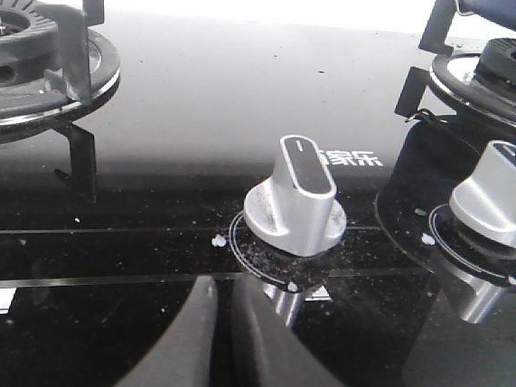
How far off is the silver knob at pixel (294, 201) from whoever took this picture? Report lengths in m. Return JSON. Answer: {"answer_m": 0.166}
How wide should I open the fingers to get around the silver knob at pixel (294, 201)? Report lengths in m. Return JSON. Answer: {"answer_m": 0.038}
